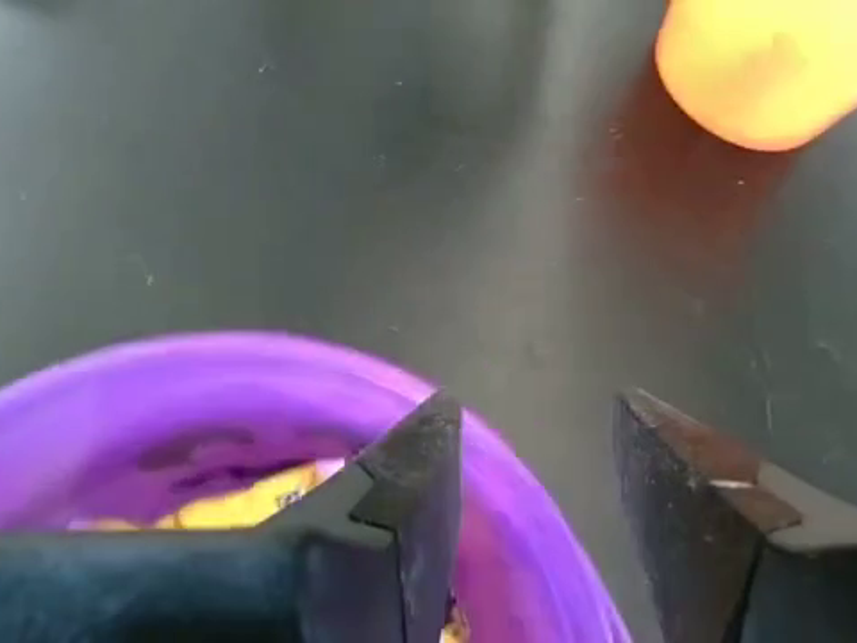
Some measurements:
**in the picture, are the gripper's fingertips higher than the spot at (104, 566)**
Yes.

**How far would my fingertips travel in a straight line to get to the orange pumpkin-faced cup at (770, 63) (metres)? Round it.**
Around 0.24 m.

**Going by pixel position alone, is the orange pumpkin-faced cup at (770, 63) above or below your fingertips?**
Above.

